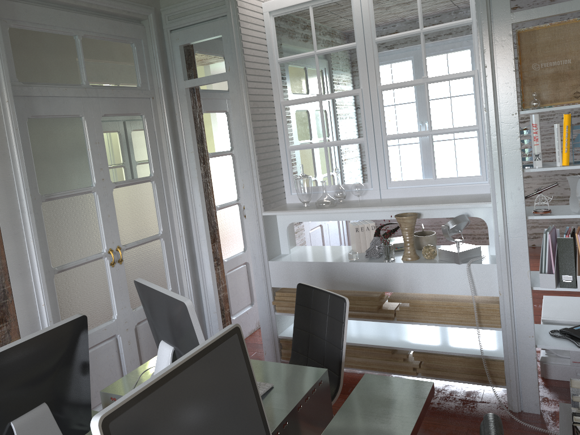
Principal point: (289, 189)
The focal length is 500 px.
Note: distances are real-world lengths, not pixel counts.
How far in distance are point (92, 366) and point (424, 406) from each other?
2.10 meters

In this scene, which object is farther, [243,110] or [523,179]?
[243,110]

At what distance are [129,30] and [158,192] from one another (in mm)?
1113

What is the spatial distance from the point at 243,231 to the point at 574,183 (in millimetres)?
2678

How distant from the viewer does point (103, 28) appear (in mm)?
3191

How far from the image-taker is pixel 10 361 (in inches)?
54.3

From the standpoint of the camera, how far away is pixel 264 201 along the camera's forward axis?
11.4ft

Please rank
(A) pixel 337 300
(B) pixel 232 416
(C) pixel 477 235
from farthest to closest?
1. (C) pixel 477 235
2. (A) pixel 337 300
3. (B) pixel 232 416

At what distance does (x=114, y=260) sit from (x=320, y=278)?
1.33 metres

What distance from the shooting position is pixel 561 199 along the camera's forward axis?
5.95 meters

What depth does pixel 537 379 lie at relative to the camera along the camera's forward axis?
9.10 feet

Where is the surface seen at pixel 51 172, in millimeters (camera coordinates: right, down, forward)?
(-1347, -96, 2836)

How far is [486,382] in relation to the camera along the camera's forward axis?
2.92 m

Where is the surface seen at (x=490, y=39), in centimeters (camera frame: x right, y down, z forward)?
(105, -78, 263)

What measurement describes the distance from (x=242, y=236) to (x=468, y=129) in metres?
2.21

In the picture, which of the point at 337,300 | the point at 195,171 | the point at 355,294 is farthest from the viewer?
the point at 195,171

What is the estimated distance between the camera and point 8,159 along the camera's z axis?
2554mm

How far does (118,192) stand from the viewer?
3253mm

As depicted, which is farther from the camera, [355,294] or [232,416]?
[355,294]

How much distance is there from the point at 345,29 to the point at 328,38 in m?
0.14

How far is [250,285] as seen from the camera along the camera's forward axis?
14.8ft

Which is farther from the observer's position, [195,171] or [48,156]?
[195,171]

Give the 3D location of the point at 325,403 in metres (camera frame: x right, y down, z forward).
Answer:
(0.15, 0.87, 2.03)
